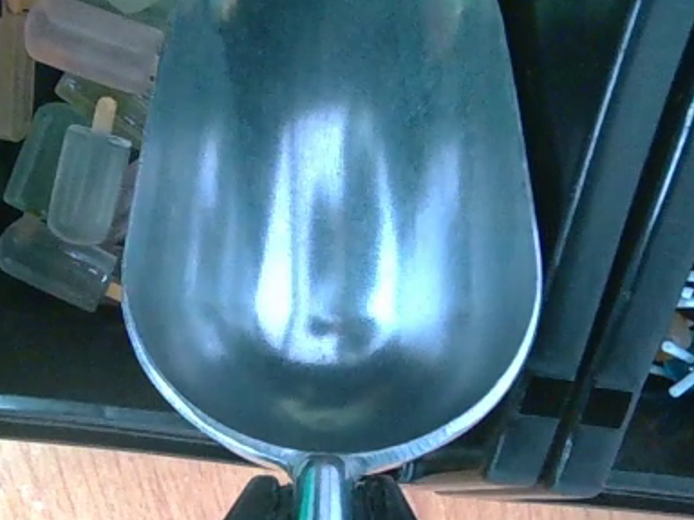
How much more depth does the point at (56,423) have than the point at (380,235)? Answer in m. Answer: 0.028 metres farther.
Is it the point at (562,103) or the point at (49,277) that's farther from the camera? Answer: Probably the point at (49,277).
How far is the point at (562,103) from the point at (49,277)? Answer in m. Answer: 0.121 metres or so.
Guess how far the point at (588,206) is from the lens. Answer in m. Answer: It's 0.102 metres away.
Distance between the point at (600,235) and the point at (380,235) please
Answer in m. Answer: 0.032 metres
